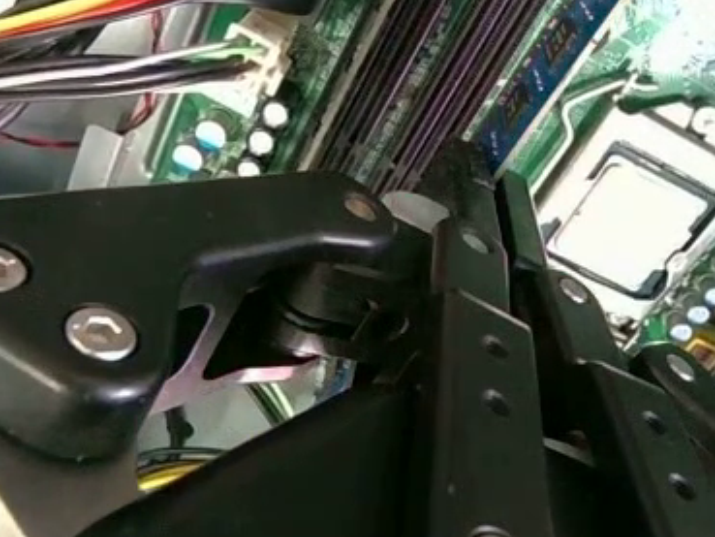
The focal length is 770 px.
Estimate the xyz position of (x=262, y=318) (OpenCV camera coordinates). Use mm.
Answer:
(-14, 7, 116)

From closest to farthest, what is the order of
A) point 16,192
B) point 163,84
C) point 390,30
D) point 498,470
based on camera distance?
point 498,470 < point 163,84 < point 390,30 < point 16,192

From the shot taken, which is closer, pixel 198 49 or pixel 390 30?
pixel 198 49

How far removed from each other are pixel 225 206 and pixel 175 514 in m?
0.048

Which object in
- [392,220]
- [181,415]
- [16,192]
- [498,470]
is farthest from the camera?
[181,415]

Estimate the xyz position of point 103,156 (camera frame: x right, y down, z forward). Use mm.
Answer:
(-71, -32, 219)

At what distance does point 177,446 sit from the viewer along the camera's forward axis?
28.6 cm

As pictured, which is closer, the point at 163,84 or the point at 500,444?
the point at 500,444

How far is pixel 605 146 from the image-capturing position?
0.620 feet

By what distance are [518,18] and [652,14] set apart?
0.032 m

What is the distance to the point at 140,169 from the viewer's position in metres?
0.224

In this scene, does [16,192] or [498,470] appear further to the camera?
[16,192]

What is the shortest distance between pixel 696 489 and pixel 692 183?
0.422 feet

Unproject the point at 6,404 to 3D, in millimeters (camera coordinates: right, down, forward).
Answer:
(-32, 12, 73)

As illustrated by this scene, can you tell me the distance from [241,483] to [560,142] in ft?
0.477

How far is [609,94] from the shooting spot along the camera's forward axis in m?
0.185

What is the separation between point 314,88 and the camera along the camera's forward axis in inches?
7.60

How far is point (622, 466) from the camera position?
0.282ft

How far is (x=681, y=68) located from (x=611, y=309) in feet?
0.230

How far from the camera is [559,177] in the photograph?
0.196m

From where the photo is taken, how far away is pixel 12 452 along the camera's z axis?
0.074 meters

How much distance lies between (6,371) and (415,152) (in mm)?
139

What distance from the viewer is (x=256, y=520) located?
6.9 cm
